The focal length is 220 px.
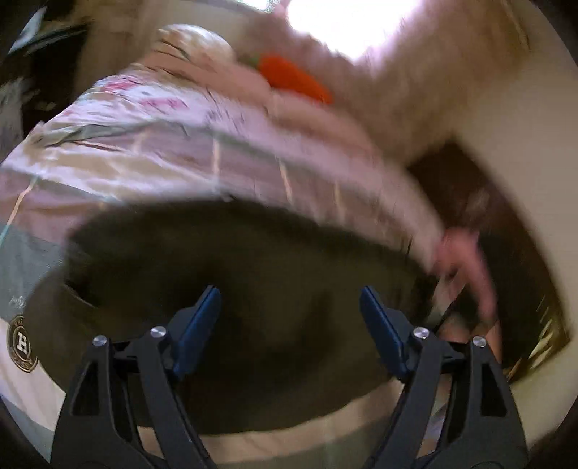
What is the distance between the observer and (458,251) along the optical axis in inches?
29.43

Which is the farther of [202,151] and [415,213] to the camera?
[415,213]

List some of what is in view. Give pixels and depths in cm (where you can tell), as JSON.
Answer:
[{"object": "dark brown padded jacket", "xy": [252, 288]}, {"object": "striped bed cover", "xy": [162, 162], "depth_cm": 41.3}, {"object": "orange carrot-shaped cushion", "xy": [296, 77], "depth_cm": 102.8}, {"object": "round logo", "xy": [21, 342]}]

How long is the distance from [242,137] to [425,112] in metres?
1.45

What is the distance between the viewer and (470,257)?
69.1cm

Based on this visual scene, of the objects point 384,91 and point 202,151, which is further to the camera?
point 384,91

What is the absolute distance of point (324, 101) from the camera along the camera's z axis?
3.718 ft

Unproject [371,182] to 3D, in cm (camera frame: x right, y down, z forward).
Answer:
(38.6, -21.9, 96.8)

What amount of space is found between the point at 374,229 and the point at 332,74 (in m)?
1.04

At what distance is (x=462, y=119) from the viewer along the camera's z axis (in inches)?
48.81

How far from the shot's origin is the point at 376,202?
2.797ft

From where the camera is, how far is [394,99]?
1.21 m

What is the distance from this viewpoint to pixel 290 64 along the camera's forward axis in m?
1.01

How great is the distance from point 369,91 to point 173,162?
1.33 metres

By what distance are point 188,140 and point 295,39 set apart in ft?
3.29

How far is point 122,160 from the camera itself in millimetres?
356

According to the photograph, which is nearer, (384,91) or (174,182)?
(174,182)

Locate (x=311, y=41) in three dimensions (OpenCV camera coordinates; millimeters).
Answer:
(136, -1090, 932)
